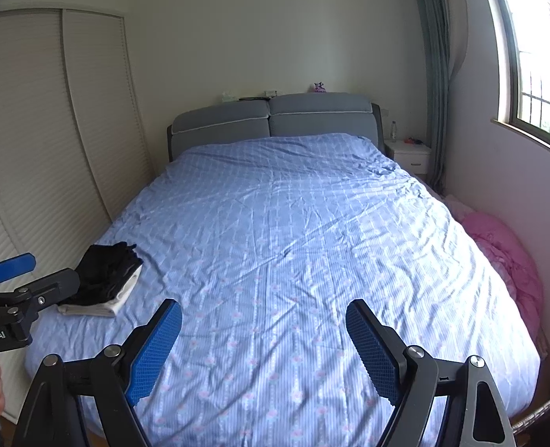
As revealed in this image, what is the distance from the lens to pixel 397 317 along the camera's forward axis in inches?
21.13

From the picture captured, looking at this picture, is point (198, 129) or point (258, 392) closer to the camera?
point (258, 392)

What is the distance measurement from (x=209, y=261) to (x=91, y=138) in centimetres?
174.9

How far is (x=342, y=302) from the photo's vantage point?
23.75 inches

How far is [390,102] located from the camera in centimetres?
199.9

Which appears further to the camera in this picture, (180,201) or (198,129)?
(198,129)

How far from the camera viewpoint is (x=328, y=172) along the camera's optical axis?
4.417 ft

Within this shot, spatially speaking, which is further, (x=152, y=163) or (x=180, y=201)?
(x=152, y=163)

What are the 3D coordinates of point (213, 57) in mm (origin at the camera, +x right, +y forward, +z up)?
(-570, 1891, 1611)

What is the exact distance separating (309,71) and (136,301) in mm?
2245

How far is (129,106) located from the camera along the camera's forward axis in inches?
78.93

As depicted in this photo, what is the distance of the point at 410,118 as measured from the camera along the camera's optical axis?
2.049 m

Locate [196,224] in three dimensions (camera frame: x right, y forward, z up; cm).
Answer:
(-33.5, 100.3, -0.2)

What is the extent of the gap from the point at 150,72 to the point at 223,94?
89.6cm

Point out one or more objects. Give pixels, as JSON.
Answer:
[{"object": "wardrobe doors", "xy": [44, 140]}]

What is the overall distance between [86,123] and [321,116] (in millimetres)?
1995

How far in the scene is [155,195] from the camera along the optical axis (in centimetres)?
136.6

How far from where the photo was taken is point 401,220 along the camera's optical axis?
88.4 centimetres
